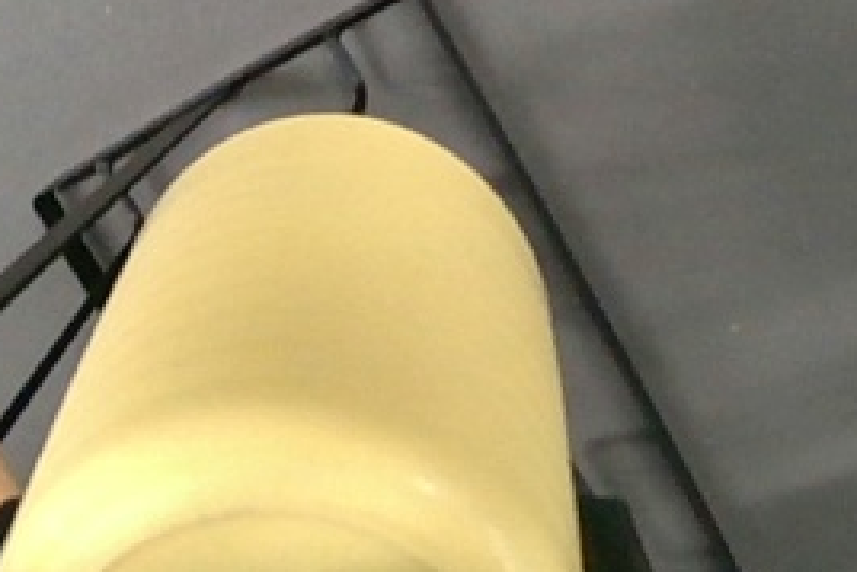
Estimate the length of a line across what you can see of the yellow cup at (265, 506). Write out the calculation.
True span ≈ 5.8 cm
Edge pixels: (20, 506), (573, 506)
Apparent span = 573 − 20 = 553 px
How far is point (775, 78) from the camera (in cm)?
32.6
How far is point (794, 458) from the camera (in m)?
0.354
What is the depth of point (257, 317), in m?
0.142
